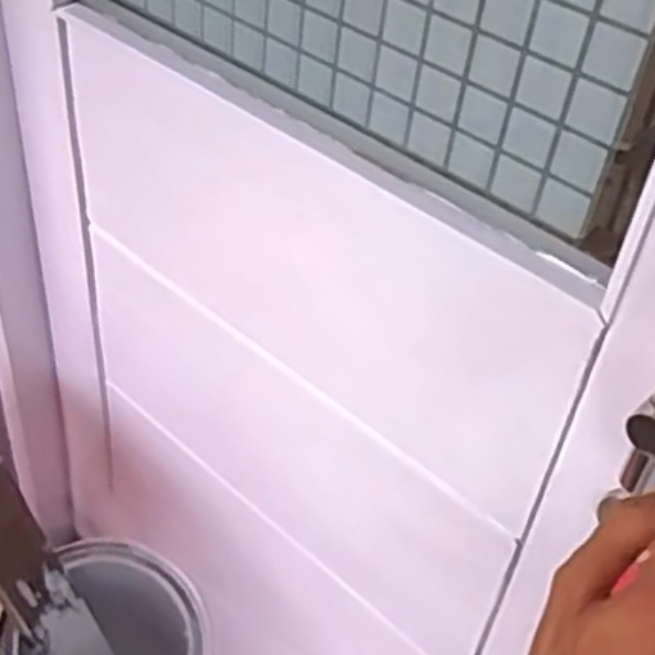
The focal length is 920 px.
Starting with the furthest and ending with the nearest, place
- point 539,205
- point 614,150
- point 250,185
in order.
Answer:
point 250,185
point 539,205
point 614,150

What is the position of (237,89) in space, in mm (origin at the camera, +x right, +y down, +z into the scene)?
(-77, -205, 781)

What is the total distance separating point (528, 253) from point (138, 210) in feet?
1.719

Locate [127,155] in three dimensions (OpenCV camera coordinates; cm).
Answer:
(-21.8, -18.8, 98.6)

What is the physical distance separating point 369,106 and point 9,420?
910 millimetres

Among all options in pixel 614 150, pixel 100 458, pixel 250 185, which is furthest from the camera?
pixel 100 458

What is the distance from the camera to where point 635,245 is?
57.0 cm

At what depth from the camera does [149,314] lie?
112.5 cm

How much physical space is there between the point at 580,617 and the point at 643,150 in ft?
0.988

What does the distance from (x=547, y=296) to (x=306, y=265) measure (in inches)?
11.52

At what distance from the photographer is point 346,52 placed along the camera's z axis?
2.217 feet

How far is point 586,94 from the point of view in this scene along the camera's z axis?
0.570m

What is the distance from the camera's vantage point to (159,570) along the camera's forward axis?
1.581 ft

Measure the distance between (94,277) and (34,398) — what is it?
1.062 ft

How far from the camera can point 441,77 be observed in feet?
2.066

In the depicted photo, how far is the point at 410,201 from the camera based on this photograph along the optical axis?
713mm

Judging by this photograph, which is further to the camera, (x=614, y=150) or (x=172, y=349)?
(x=172, y=349)

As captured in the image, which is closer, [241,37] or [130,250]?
[241,37]

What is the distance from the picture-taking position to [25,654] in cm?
44.3

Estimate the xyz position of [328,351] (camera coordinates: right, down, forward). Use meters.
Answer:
(0.000, 0.024, 0.948)

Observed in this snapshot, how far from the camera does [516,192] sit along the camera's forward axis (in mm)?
640

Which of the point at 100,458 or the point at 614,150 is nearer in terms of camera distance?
the point at 614,150

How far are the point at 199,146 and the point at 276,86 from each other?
0.169 meters
